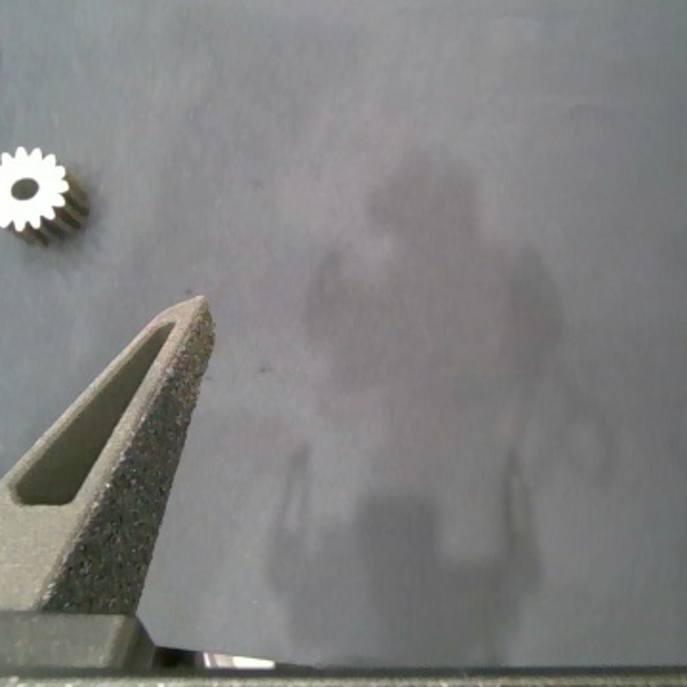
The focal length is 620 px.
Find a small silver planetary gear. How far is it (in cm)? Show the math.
Location: (35, 201)
Edge pixels: (1, 225), (65, 171)
Size in the image = √((65 − 1)² + (225 − 171)²) = 84 px
True size ≈ 4.0 cm
Distance = focal length × true size ÷ size in the image = 620 × 4.0 ÷ 84 = 29.5 cm
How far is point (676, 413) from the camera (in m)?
0.32
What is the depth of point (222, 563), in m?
0.30
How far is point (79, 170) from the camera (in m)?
0.34
